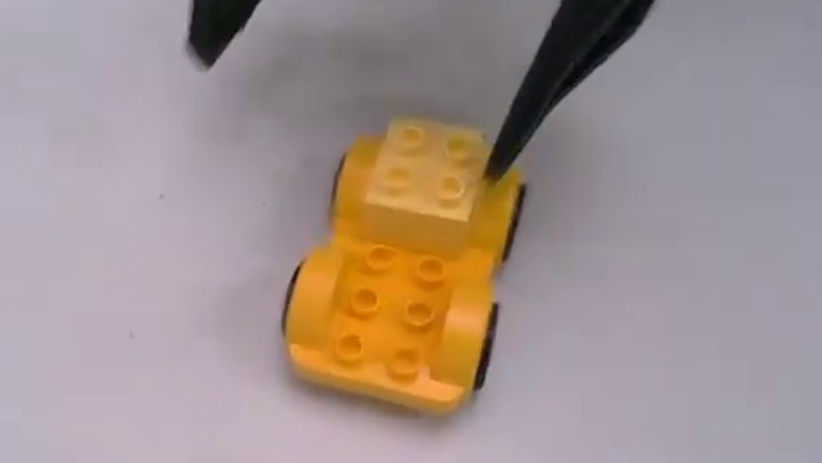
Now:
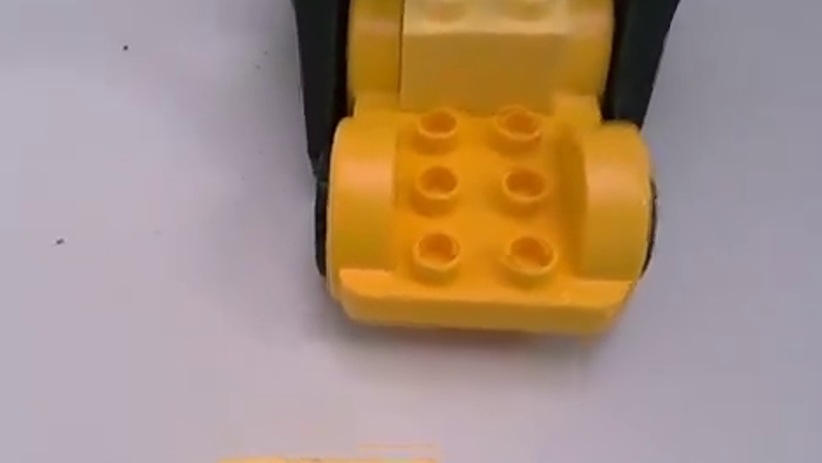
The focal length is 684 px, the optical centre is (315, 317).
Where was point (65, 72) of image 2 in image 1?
[147, 174]
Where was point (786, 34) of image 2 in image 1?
[691, 158]
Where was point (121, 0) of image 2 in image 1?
[187, 111]
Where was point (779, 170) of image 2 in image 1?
[663, 275]
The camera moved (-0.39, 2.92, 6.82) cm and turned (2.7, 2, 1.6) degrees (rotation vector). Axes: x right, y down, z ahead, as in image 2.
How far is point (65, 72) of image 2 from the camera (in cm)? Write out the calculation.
In image 1: (147, 174)
Lens distortion: small
With the camera's turn undone = (147, 174) rotated by (-2.7, -2, -1.6) degrees = (120, 211)
Disparity in y = 211 − 72 = 139 px
Pixels from centre = 211 − 317 = -106 px
Depth = (focal length × move down − pixels from centre × move ahead) / disparity = (684 × 2.92 − (-106) × 6.82) / 139 = (1997.28 − (-722.92)) / 139 = 2720.2 / 139 = 19.6 cm
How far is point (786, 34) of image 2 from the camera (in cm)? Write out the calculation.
In image 1: (691, 158)
Lens distortion: small
With the camera's turn undone = (691, 158) rotated by (-2.7, -2, -1.6) degrees = (653, 184)
Disparity in y = 184 − 34 = 150 px
Pixels from centre = 184 − 317 = -133 px
Depth = (focal length × move down − pixels from centre × move ahead) / disparity = (684 × 2.92 − (-133) × 6.82) / 150 = (1997.28 − (-907.06)) / 150 = 2904.34 / 150 = 19.4 cm
